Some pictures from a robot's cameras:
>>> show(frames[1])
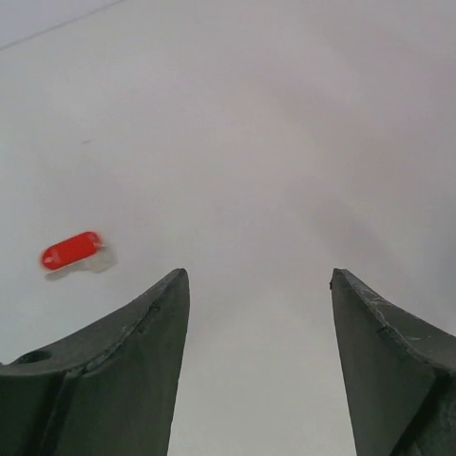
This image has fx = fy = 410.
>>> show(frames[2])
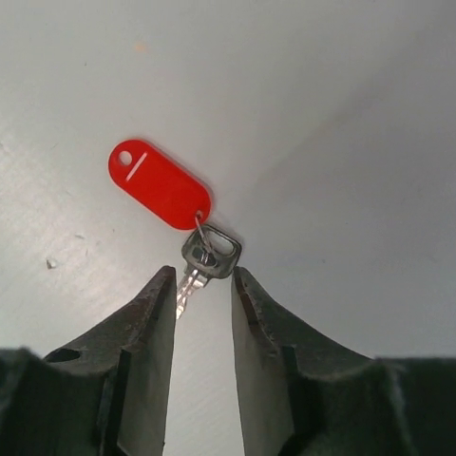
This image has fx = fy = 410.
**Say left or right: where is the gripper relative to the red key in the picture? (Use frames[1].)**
right

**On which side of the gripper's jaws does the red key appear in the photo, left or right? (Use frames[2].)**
left

